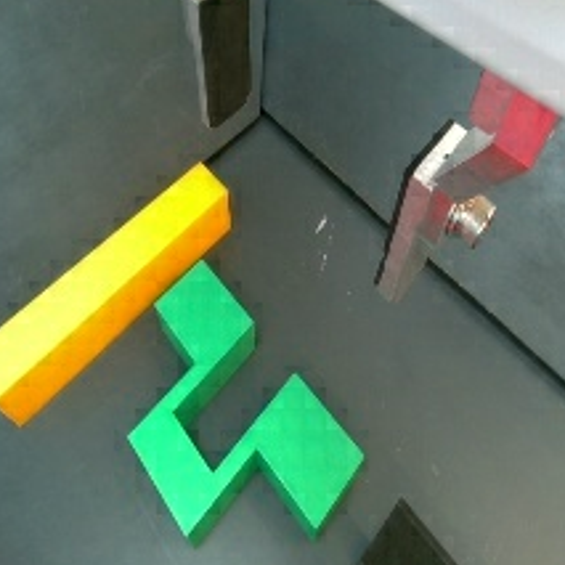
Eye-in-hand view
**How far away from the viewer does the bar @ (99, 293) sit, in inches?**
I'd estimate 11.8 inches.

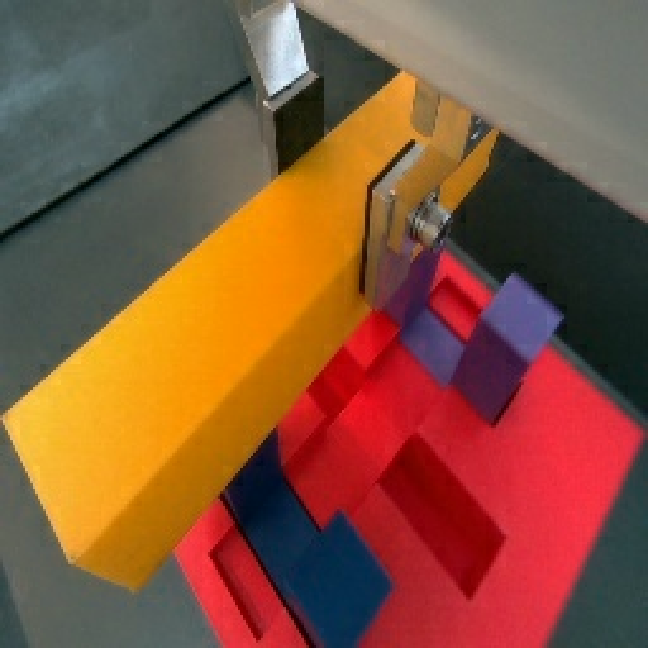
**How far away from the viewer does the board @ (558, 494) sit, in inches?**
I'd estimate 8.5 inches.

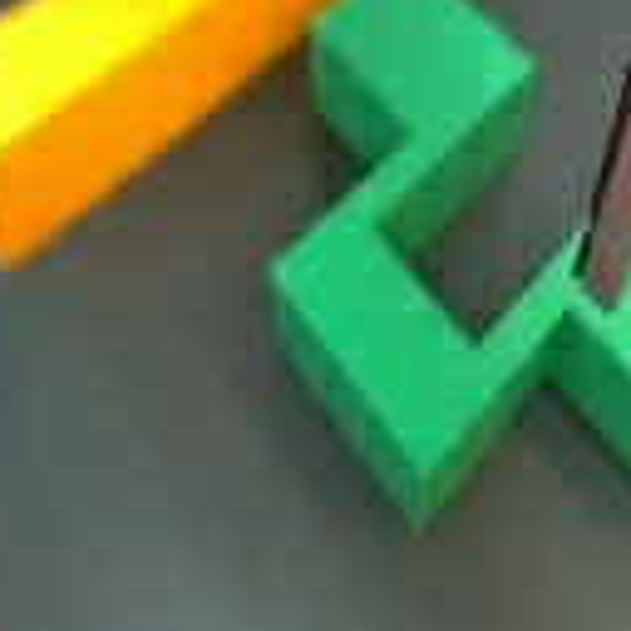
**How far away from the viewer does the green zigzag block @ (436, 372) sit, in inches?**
I'd estimate 7.8 inches.

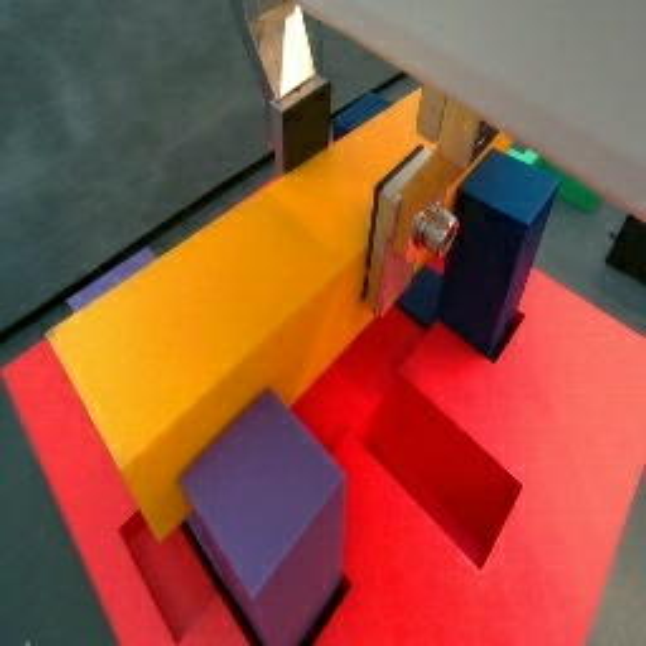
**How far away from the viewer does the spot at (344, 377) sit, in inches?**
I'd estimate 7.7 inches.

